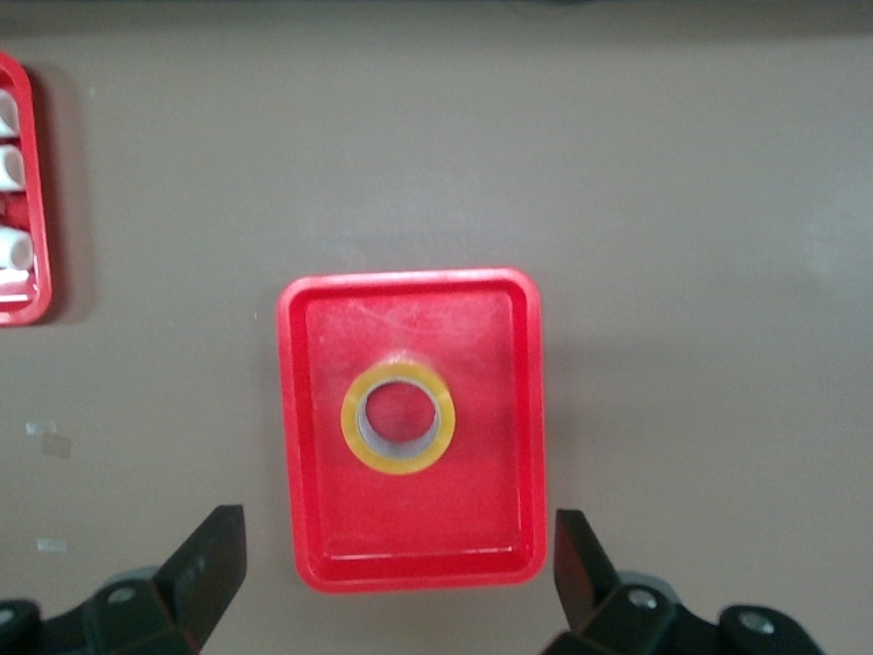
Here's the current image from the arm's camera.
1. Can I get the width of the tape near (396,457), in cm?
~11.1cm
